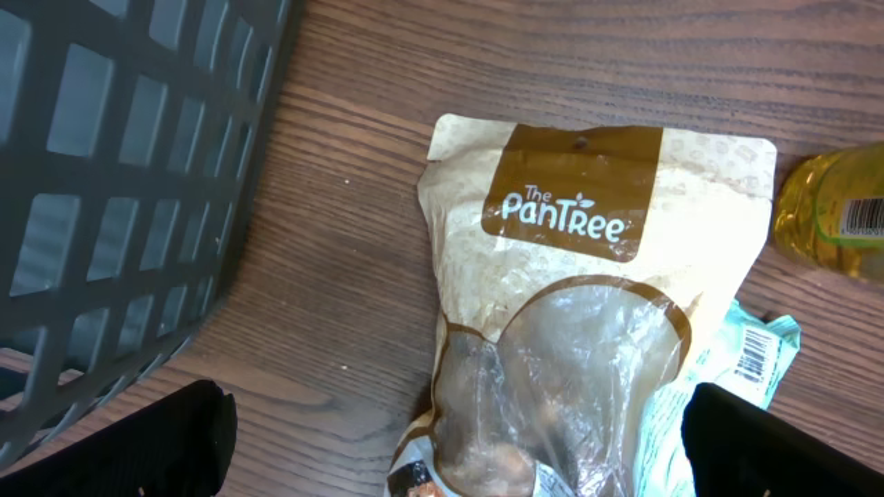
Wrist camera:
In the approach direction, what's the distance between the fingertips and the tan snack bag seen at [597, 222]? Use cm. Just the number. 11.0
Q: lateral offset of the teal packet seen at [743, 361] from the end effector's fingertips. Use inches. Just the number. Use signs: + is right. +5.7
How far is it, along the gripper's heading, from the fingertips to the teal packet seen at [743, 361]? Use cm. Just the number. 10.0
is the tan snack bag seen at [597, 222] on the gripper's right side Yes
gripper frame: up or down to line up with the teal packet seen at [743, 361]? down
